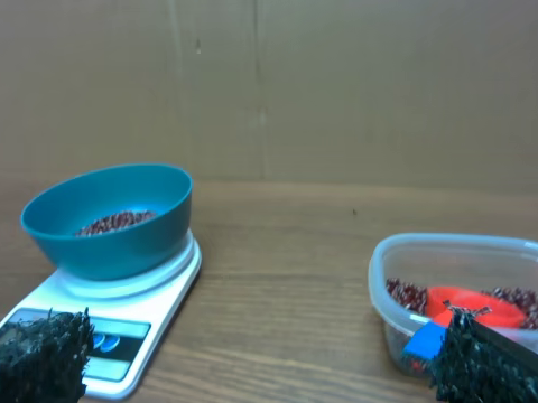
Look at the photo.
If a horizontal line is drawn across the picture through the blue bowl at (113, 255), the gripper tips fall below it.
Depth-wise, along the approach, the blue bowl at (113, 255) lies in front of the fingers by 19.8cm.
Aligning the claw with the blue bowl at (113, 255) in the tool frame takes 13.9cm left and 10.7cm down.
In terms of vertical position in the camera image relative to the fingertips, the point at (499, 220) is further up.
